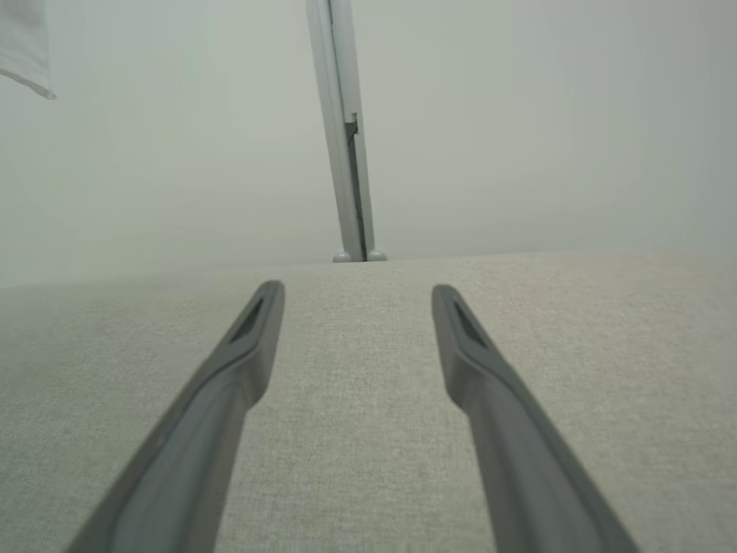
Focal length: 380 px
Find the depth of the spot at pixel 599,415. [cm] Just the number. 22.3
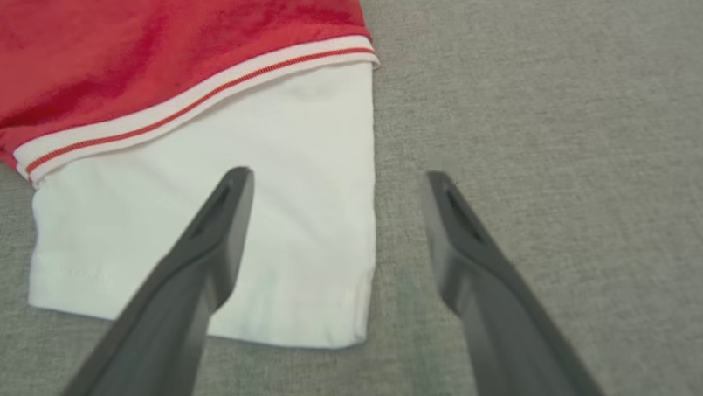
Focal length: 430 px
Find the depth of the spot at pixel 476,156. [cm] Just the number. 16.8
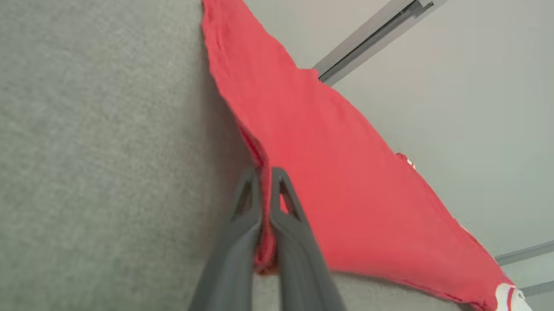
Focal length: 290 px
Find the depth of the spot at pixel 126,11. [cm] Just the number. 14.6
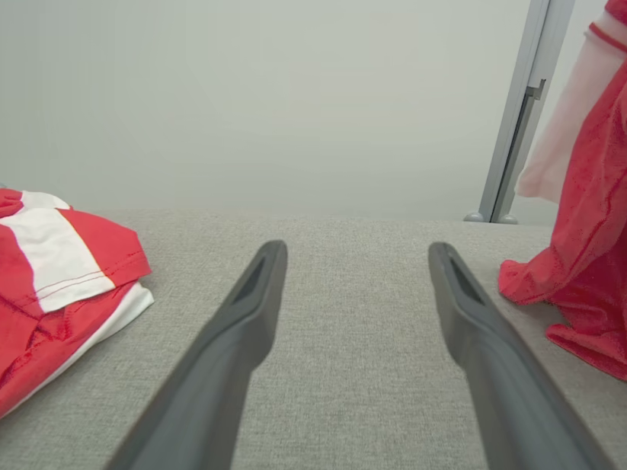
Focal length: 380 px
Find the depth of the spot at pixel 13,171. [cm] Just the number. 80.8
